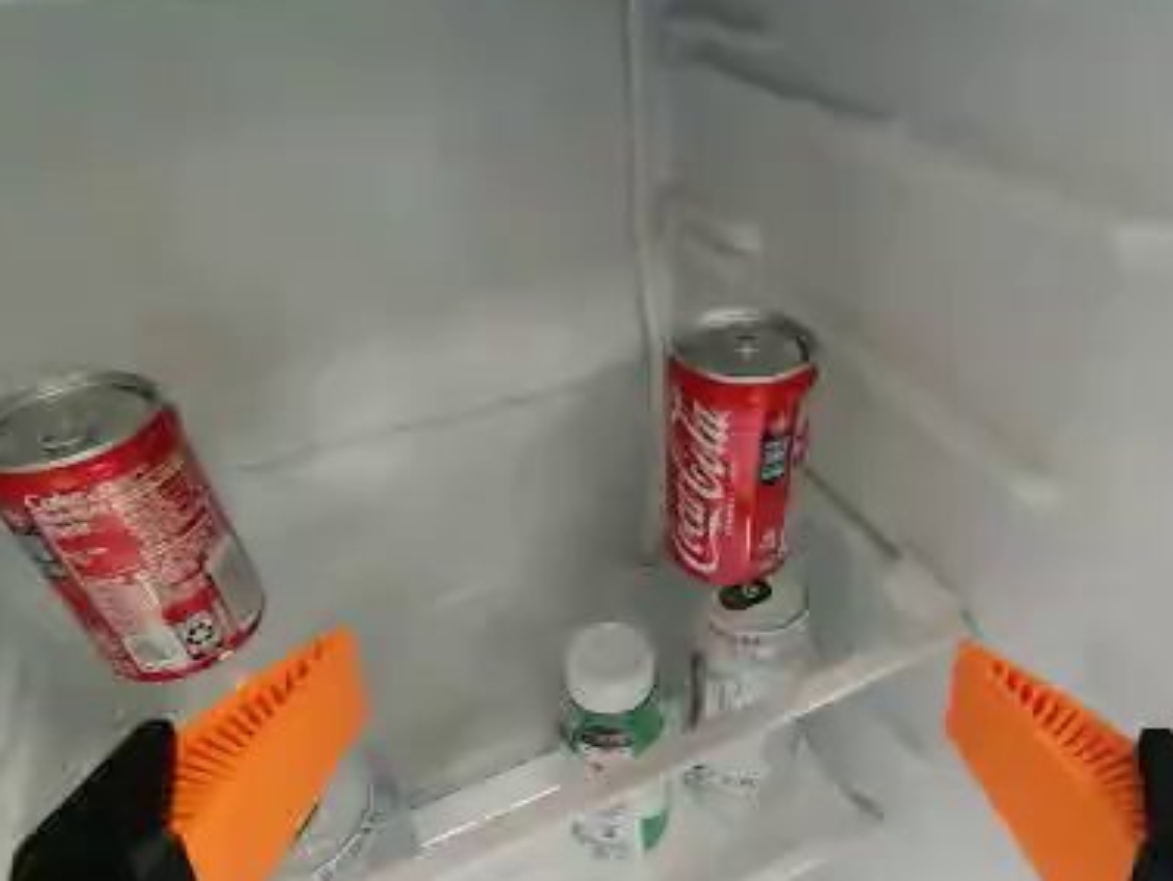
right or left: where does the silver can at (754, 639) have to go to get to the red can at (85, 462)?
(A) left
(B) right
(A)

Horizontal direction for moving the silver can at (754, 639) to the fridge at (1143, 73)? (left/right)
(A) left
(B) right
(B)

would the fridge at (1143, 73) travel farther from the camera or closer to it on its way to the silver can at (754, 639)?
(A) closer
(B) farther
(B)

To reach the fridge at (1143, 73), which vertical direction in the picture must the red can at (85, 462) travel?
(A) down
(B) up
(B)

In camera depth, does carrying the red can at (85, 462) to the silver can at (754, 639) take it farther from the lens or closer to the lens?
(A) closer
(B) farther
(B)

Using the silver can at (754, 639) as the origin, is the fridge at (1143, 73) up or down along the image's vertical axis?
(A) down
(B) up
(B)

